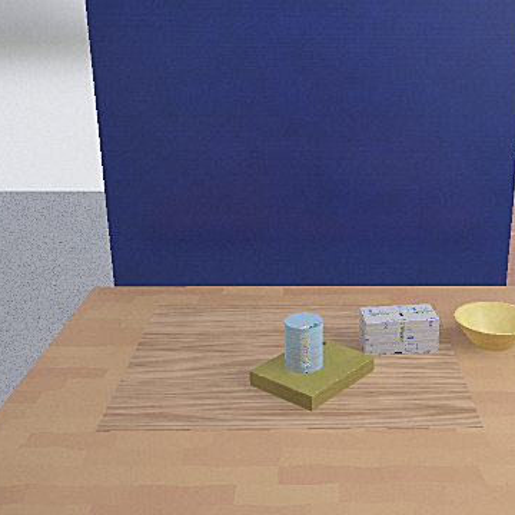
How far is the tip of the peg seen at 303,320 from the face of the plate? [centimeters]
6.7 centimeters
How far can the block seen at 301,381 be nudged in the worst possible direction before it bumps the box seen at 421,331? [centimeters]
2.8 centimeters
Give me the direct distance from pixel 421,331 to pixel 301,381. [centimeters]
21.7 centimeters
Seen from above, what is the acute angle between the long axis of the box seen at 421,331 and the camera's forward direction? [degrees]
88°
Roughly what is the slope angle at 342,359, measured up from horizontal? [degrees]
0°
